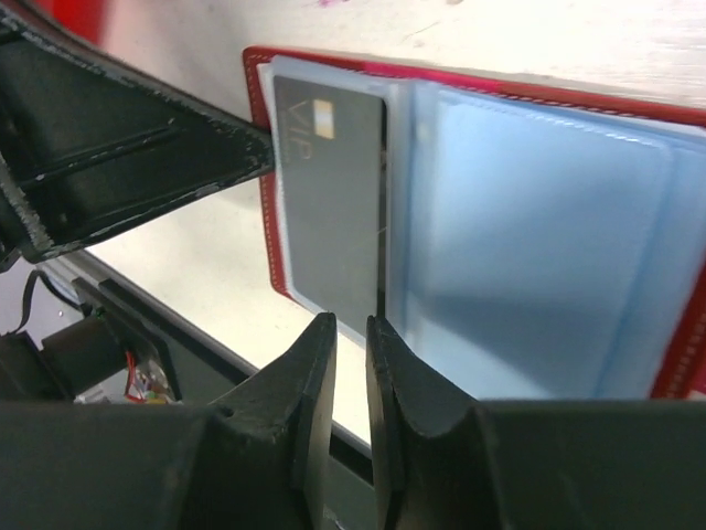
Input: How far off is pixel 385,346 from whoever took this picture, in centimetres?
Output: Roughly 11.2cm.
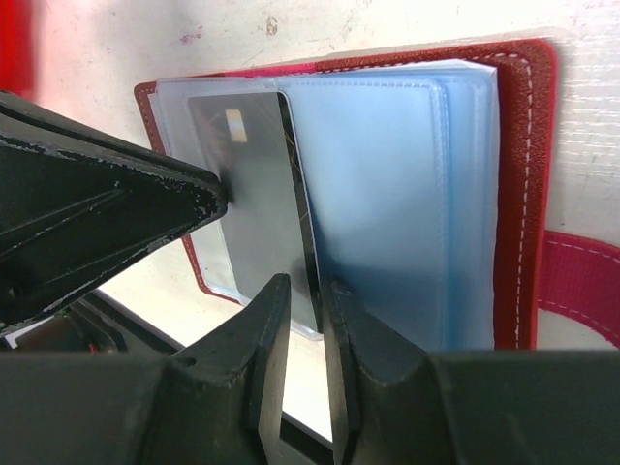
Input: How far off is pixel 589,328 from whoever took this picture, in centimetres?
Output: Roughly 9.7cm.
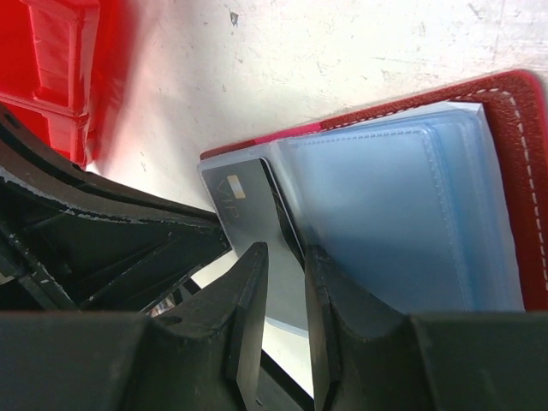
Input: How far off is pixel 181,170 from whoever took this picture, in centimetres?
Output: Roughly 24.4cm.
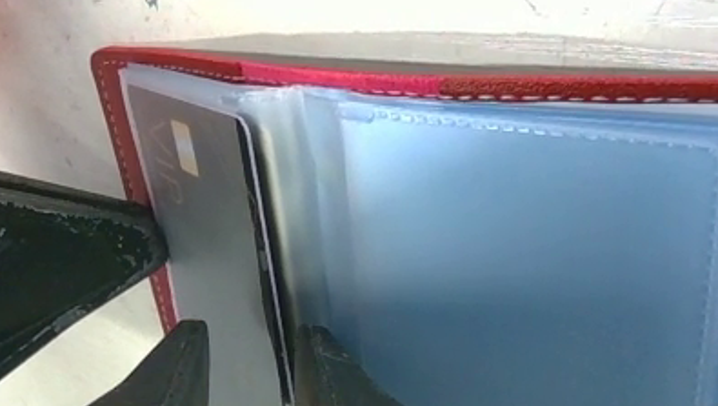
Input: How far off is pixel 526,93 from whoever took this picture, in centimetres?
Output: Roughly 11.5cm.
